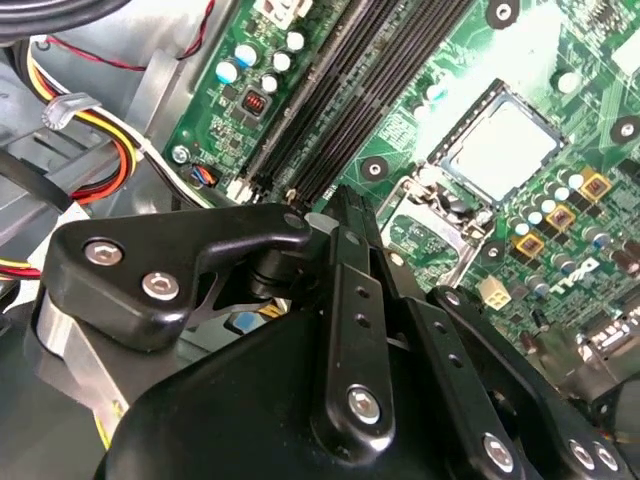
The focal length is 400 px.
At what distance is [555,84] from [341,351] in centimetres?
14.6

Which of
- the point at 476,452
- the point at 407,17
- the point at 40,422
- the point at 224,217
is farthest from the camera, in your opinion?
the point at 40,422

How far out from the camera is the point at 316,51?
150mm

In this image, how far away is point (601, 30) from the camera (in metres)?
0.147

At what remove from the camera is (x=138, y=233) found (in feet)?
0.269

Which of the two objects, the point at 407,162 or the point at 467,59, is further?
the point at 407,162

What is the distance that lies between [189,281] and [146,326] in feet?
0.041

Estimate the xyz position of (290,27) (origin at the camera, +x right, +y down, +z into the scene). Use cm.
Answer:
(-1.0, -7.7, 14.5)

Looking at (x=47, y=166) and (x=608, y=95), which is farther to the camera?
(x=47, y=166)

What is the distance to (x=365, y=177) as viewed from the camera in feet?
0.588

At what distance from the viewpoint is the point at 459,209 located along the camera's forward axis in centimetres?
18.4

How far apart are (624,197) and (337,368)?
0.182m

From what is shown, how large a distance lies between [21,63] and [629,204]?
0.248 meters

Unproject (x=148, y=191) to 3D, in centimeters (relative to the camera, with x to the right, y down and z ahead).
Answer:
(-8.4, -2.2, 19.6)

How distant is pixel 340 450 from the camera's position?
61 millimetres

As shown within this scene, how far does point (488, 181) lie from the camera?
0.565 ft

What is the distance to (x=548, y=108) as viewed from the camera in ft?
0.531

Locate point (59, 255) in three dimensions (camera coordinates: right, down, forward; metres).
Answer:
(-0.045, 0.003, 0.069)

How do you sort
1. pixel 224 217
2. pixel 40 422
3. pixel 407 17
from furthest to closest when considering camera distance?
pixel 40 422
pixel 407 17
pixel 224 217

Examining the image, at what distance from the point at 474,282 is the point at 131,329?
18.0cm

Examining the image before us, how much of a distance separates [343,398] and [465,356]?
0.039 m

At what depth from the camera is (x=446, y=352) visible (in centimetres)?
8.7
